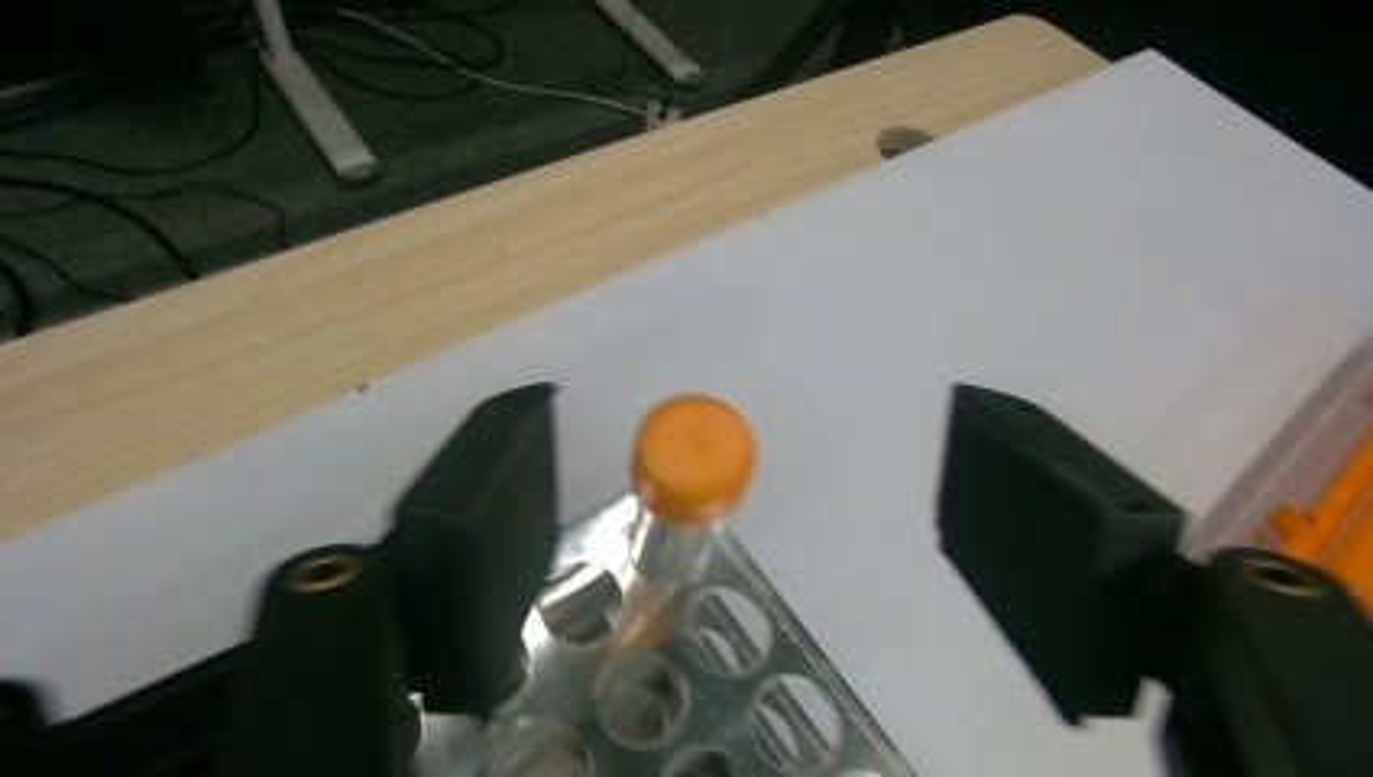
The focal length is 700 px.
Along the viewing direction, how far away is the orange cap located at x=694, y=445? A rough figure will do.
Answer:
12 cm
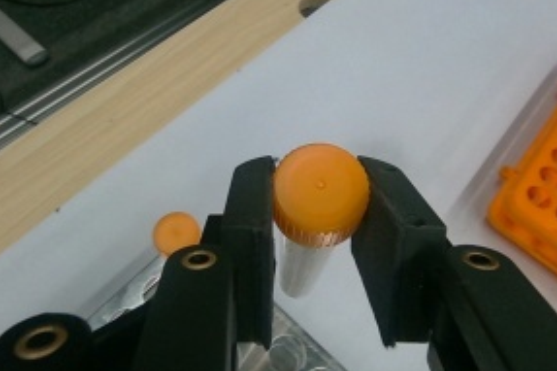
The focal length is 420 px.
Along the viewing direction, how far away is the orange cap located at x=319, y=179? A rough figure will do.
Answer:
9 cm
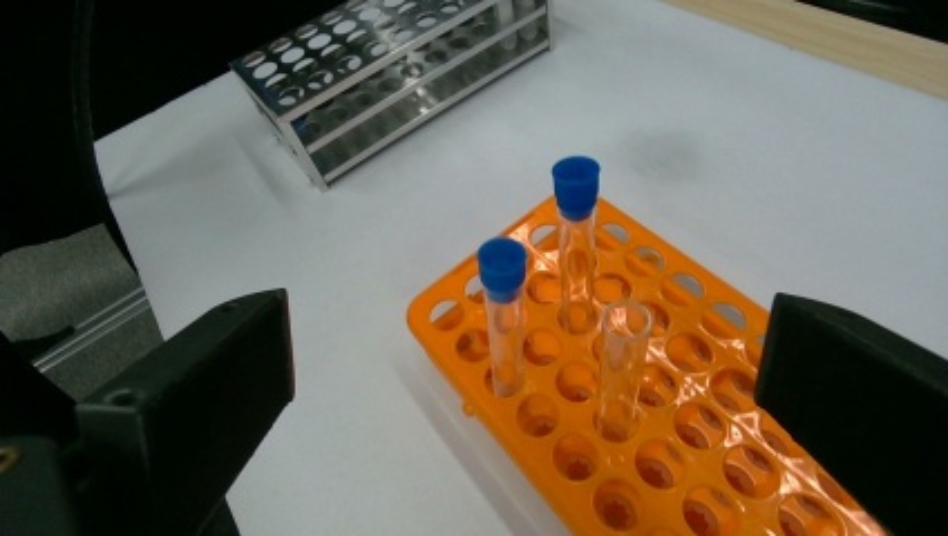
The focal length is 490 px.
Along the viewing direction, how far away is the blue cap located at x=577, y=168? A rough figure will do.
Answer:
17 cm
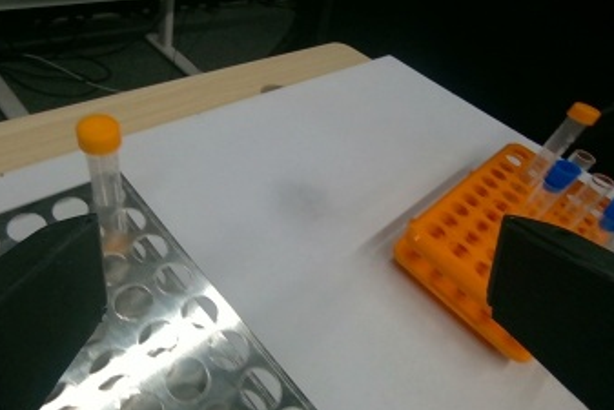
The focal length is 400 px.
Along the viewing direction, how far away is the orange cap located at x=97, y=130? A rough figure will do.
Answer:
20 cm
